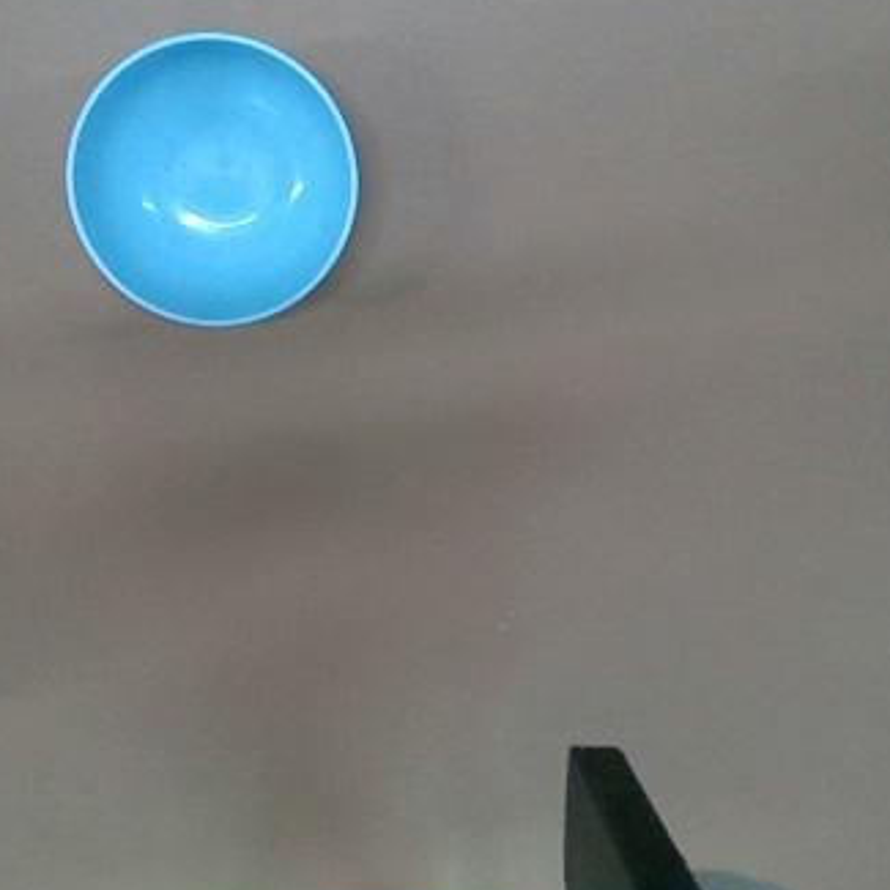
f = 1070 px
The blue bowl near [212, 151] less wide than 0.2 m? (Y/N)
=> Y
